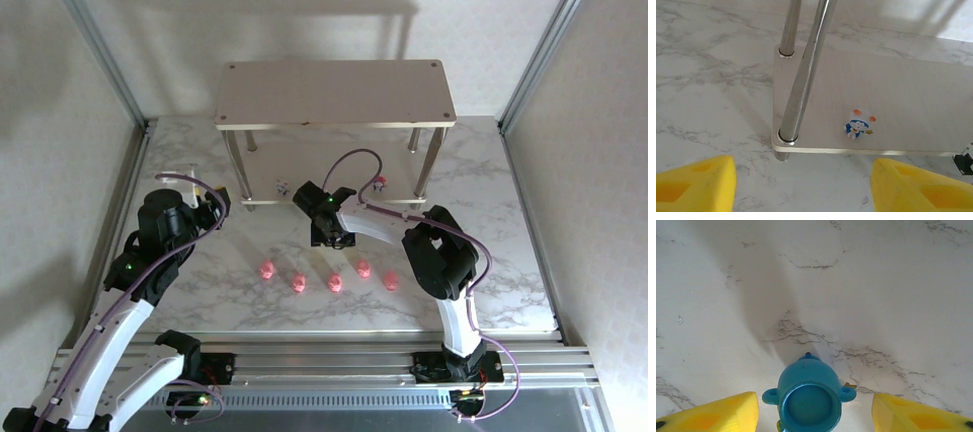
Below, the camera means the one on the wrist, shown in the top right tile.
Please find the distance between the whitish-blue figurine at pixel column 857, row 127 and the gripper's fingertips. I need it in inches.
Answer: Something like 10.0 inches.
